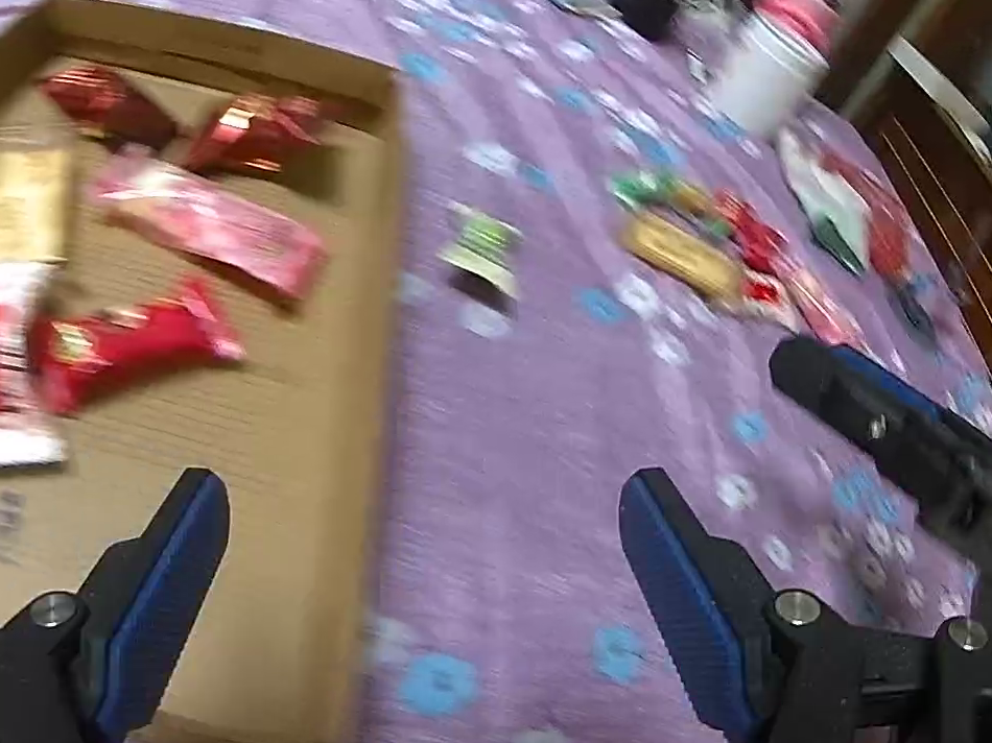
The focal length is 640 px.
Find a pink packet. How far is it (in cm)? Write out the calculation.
Position in the image: (210, 230)
Endpoints: (191, 260), (225, 191)
Span in the image = √((225 - 191)² + (260 - 191)²) = 77 px
Real span ≈ 3.0 cm
Distance = focal length × real span / span in the image = 640 × 3.0 / 77 = 24.9 cm
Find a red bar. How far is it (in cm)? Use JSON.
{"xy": [126, 344], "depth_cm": 19.3}
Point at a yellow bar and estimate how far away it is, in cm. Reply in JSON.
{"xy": [22, 204], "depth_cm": 21.7}
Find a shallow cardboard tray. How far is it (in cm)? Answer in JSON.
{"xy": [387, 271], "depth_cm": 23.2}
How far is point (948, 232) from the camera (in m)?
0.97
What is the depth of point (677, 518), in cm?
8.9
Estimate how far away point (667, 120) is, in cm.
48.2
